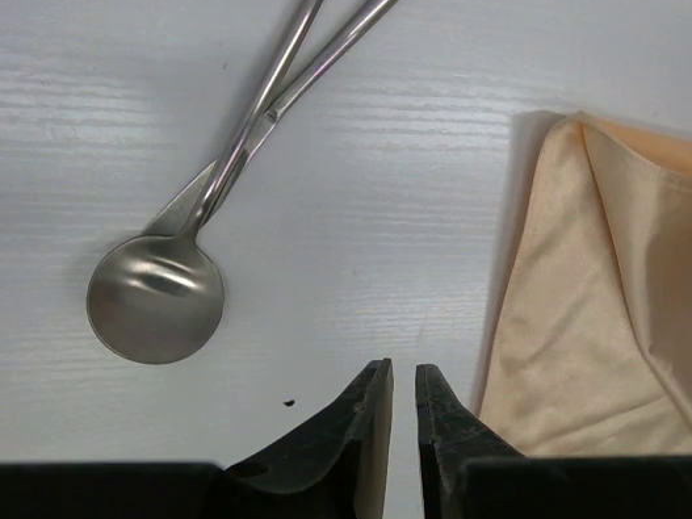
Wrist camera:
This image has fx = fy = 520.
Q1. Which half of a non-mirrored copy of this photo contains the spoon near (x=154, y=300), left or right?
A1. left

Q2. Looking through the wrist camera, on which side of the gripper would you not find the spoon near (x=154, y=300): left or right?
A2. right

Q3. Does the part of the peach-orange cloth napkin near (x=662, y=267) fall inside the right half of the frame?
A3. yes

